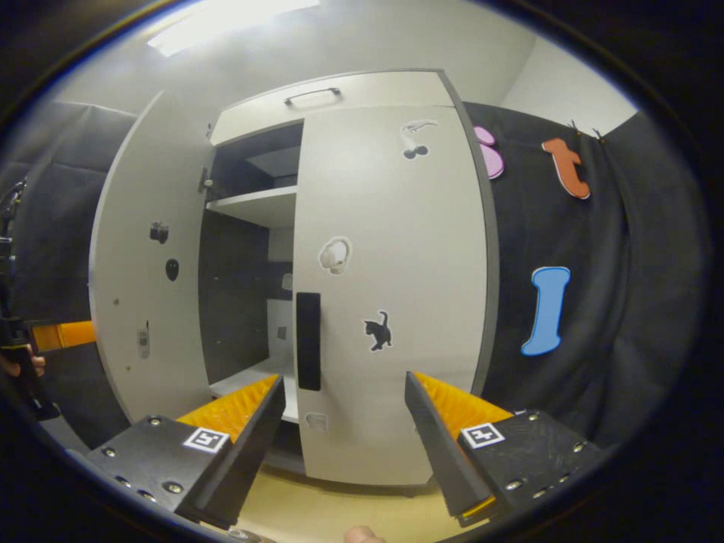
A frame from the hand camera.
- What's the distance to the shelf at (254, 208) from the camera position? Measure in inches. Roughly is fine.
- 18 inches
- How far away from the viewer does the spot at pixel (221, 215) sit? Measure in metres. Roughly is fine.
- 0.47 metres
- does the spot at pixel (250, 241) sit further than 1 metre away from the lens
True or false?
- false
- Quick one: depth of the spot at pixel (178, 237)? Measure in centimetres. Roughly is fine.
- 35 centimetres
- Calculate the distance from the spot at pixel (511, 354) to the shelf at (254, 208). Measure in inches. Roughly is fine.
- 32 inches
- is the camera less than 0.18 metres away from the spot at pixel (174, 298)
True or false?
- false
